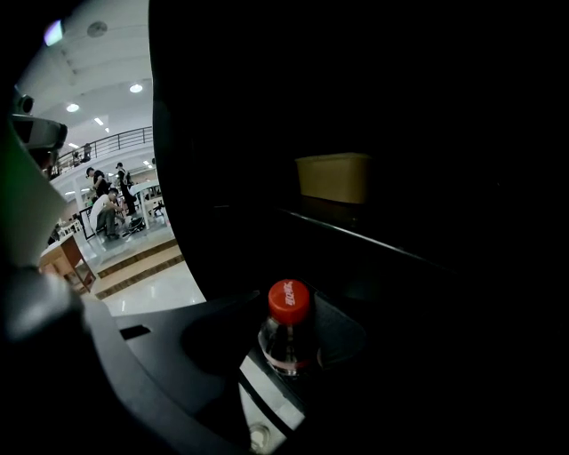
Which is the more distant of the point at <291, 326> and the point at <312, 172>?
the point at <312, 172>

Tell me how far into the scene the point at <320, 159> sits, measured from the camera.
around 0.129 m

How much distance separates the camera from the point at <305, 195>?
around 0.172 m

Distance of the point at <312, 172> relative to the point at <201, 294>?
around 1.345 m

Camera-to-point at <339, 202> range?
around 0.134 m

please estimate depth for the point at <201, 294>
around 1.008 m

